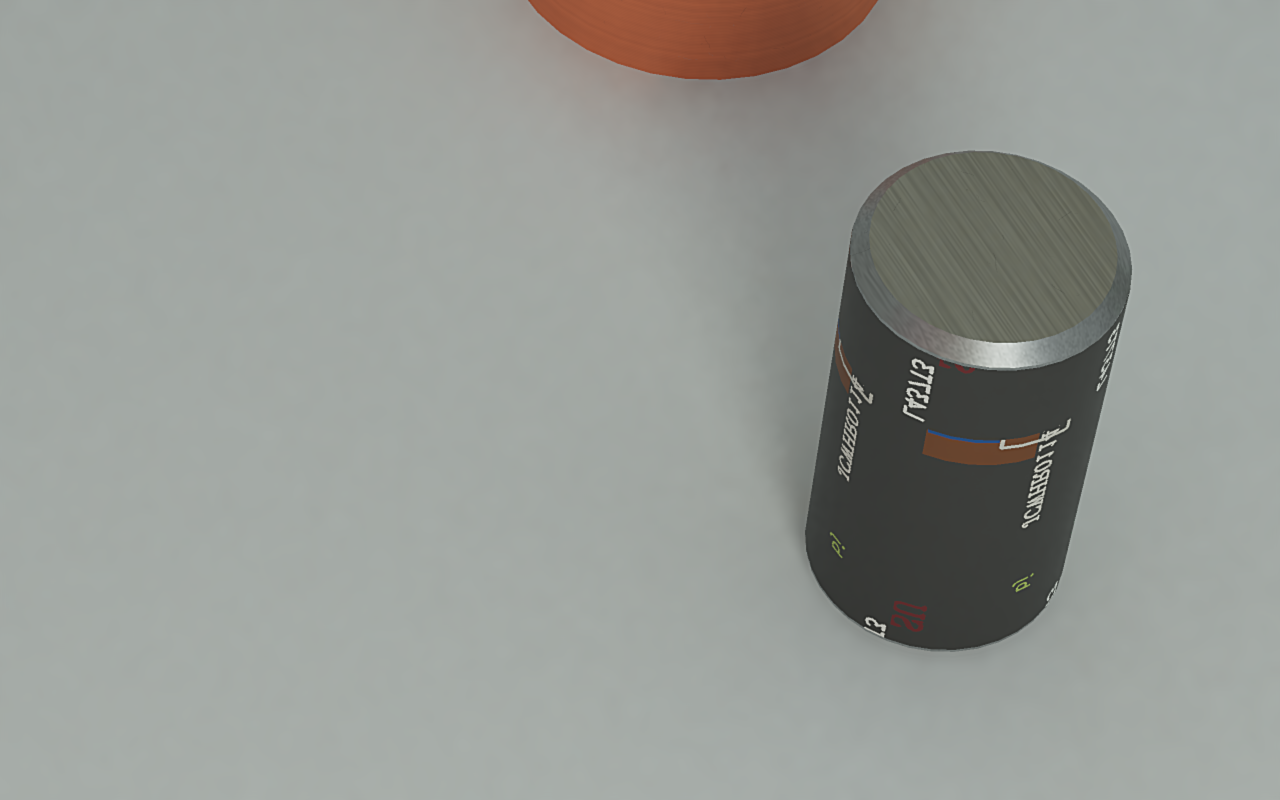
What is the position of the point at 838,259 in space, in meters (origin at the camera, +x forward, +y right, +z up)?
(1.129, 0.053, 0.038)

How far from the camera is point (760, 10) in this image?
1.147m

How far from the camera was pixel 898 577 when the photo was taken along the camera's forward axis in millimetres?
1026

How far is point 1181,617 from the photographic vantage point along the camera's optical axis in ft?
3.485

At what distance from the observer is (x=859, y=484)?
1011mm

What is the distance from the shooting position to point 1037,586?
1.040 m

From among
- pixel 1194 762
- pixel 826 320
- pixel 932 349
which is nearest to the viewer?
pixel 932 349

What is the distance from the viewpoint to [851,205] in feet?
3.742

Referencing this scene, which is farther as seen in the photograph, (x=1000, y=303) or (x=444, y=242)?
(x=444, y=242)

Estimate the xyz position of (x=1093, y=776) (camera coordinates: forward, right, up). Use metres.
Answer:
(1.031, 0.111, -0.093)

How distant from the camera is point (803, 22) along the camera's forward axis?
1158 mm

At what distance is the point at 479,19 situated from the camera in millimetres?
1175

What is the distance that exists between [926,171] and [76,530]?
23.8 cm

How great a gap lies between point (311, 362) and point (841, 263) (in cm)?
14.6

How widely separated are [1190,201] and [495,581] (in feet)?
0.760

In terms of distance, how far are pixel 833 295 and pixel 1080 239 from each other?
0.502 ft

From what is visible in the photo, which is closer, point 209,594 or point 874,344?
point 874,344
